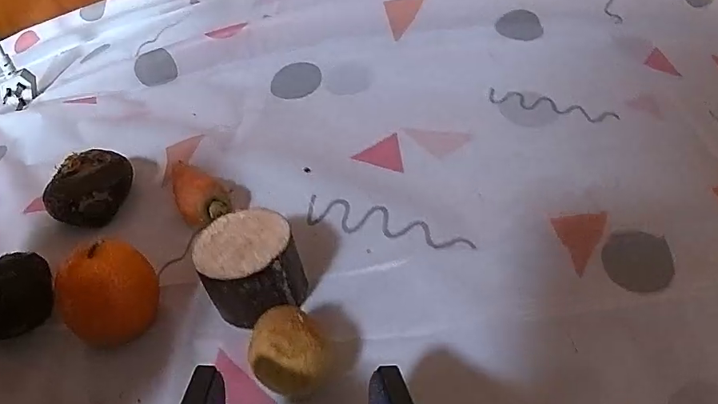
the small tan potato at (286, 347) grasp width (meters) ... 0.026
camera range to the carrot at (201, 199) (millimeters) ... 199
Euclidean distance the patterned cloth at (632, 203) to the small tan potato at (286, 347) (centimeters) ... 14.8
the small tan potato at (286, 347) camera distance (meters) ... 0.137
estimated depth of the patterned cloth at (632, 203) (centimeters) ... 16.4
